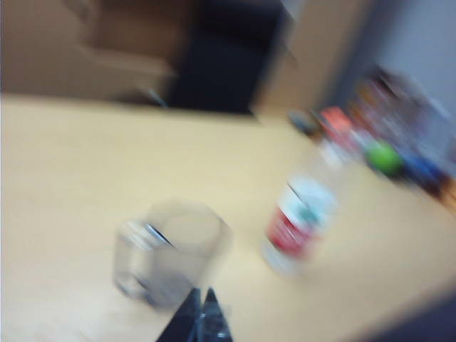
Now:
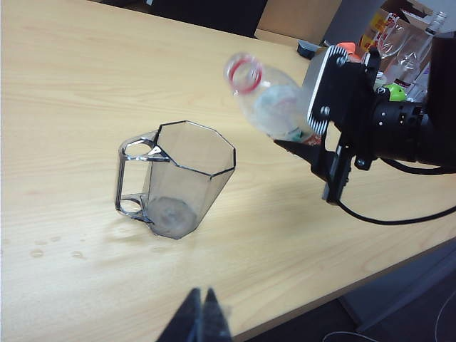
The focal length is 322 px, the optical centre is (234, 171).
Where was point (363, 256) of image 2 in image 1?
[368, 317]
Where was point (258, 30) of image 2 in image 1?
[251, 105]
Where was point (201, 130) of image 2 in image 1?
[195, 210]
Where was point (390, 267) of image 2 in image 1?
[397, 325]
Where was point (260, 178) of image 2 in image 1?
[259, 246]
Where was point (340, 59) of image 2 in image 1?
moved
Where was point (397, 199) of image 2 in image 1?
[399, 254]
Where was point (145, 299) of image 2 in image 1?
out of view
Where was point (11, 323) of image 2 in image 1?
out of view
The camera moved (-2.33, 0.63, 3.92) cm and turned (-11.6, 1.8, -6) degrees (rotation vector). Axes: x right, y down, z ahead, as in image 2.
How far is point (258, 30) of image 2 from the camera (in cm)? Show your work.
Match in image 1: (251, 105)
Lens distortion: small
Without the rotation = (251, 105) rotated by (11.6, -1.8, 6) degrees = (252, 35)
Parallax in x = 252 − 258 = -6 px, too small to triangulate
Depth by eye ≈ 167.7 cm
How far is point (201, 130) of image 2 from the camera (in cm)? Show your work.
Match in image 1: (195, 210)
Lens distortion: small
Without the rotation = (195, 210) rotated by (11.6, -1.8, 6) degrees = (184, 140)
Parallax in x = 184 − 201 = -17 px
Pixels from centre = 184 − 234 = -50 px
Depth = (focal length × move right − pixels from centre × move ahead) / parallax = (322 × (-2.33) − (-50) × 3.92) / (-17) = (-750.26 − (-196)) / (-17) = -554.26 / (-17) = 32.6 cm
